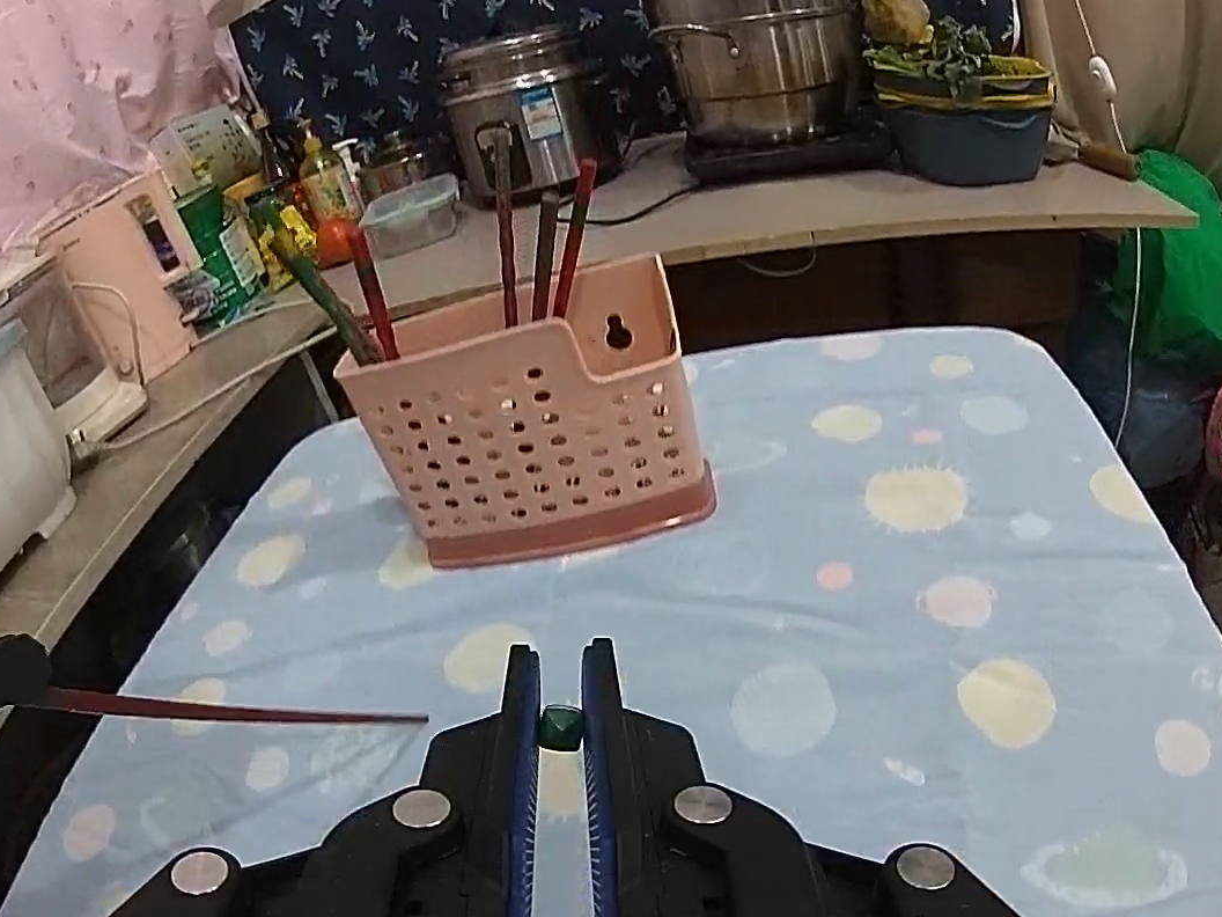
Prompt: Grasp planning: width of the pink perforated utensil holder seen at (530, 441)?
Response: roughly 18.1 centimeters

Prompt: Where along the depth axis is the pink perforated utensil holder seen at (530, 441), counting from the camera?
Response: roughly 39.2 centimeters

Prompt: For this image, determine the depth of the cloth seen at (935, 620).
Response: roughly 31.0 centimeters

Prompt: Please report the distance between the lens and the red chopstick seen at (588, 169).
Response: roughly 31.4 centimeters

